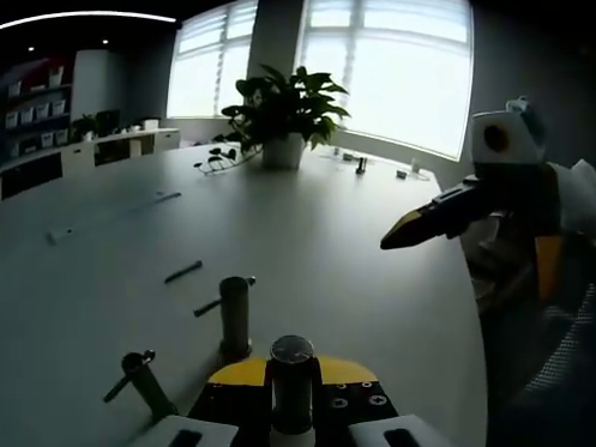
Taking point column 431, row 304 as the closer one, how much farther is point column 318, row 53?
Just about 198 cm.
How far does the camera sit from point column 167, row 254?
29 cm or so.
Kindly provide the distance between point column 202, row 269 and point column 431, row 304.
Just about 27 cm.
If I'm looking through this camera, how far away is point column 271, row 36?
It's 234 cm away.
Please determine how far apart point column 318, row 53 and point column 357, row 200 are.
That's roughly 240 cm.
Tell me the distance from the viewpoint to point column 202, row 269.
I'd estimate 27 cm.
